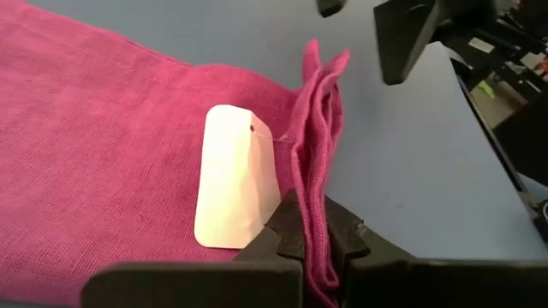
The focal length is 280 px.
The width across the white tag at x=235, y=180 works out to 3.2 centimeters.
